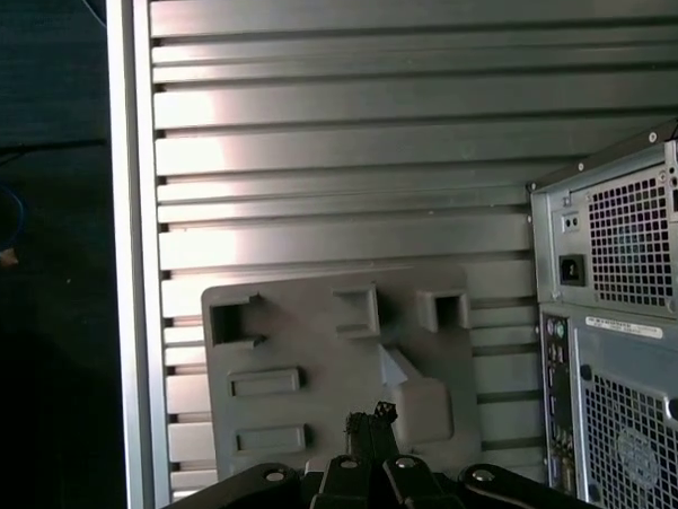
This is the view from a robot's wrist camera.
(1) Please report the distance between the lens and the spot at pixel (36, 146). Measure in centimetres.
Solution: 111.5 cm.
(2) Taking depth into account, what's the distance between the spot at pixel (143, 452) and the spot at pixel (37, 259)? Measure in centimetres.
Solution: 107.8 cm.
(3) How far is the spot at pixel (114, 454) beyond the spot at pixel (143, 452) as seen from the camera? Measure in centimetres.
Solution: 81.1 cm.
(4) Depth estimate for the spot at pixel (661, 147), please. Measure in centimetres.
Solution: 22.6 cm.
